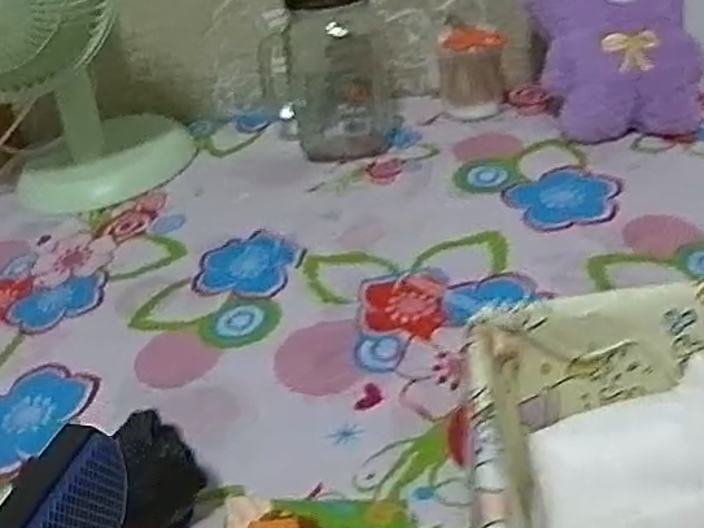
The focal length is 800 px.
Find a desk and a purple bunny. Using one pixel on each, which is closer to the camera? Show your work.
Desk: pixel (246, 306), depth ~ 47.4 cm
Purple bunny: pixel (615, 27), depth ~ 62.1 cm
Comparison: 47.4 < 62.1
Closer to the camera: desk
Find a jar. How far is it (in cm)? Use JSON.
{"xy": [331, 86], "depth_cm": 62.2}
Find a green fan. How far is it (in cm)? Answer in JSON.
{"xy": [0, 8], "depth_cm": 49.4}
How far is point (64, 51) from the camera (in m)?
0.541
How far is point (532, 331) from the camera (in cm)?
27.8
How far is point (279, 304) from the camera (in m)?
0.474
